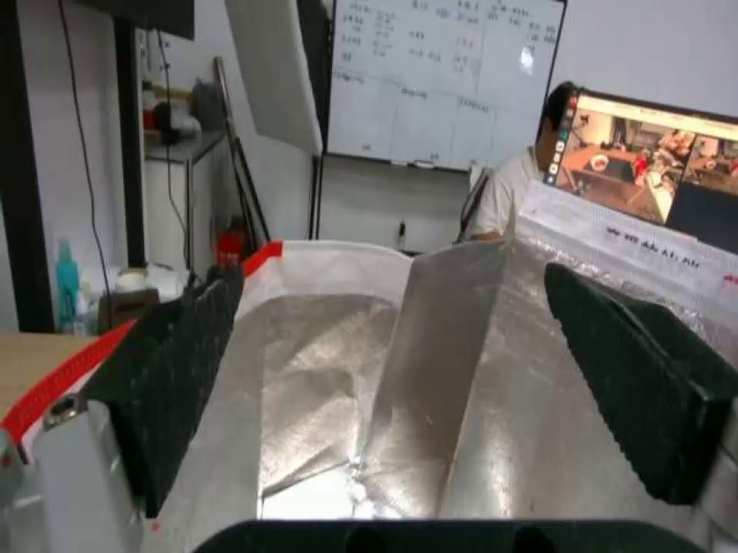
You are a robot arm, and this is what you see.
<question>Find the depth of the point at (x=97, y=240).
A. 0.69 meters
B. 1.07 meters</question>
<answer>B.</answer>
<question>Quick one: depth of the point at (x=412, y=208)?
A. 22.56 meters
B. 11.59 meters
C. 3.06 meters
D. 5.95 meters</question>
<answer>C.</answer>
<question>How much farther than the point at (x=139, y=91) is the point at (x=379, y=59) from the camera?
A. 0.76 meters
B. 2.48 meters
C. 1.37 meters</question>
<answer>C.</answer>
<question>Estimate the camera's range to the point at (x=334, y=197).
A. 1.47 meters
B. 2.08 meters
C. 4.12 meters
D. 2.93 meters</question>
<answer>D.</answer>
